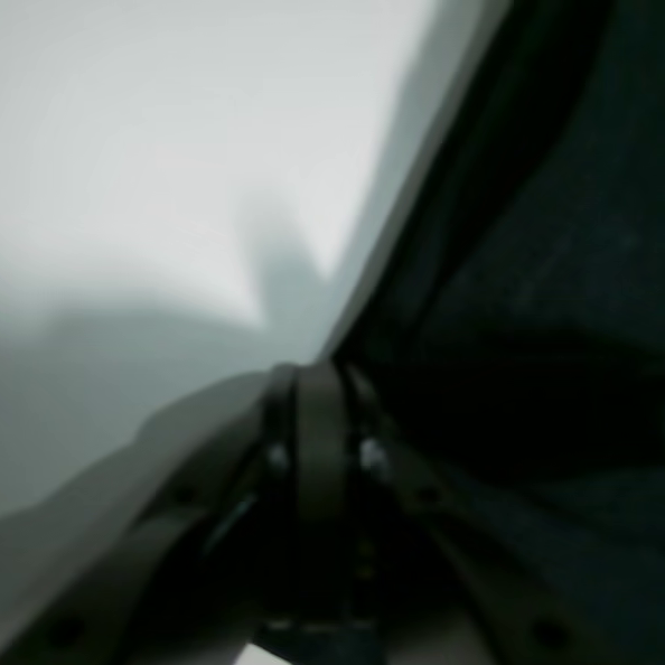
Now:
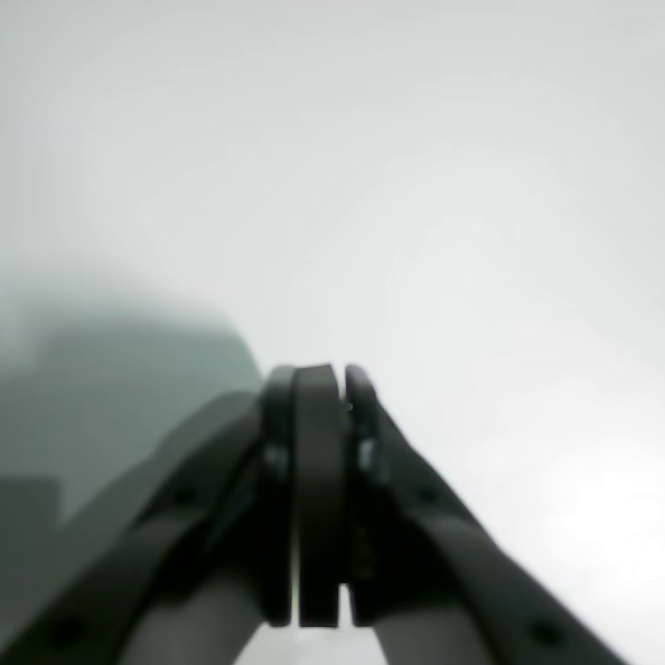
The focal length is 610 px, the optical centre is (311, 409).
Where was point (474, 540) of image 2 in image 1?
on the gripper
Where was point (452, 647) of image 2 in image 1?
on the gripper
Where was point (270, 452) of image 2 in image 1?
on the gripper
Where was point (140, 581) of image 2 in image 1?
on the gripper
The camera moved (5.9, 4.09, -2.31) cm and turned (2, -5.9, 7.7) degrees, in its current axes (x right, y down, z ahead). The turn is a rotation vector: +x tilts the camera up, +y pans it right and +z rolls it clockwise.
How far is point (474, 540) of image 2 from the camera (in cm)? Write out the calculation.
Same point in image 1: it moves with the camera, so can't triangulate
Depth ≈ 7.5 cm
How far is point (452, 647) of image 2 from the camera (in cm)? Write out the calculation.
Same point in image 1: it moves with the camera, so can't triangulate
Depth ≈ 7.0 cm
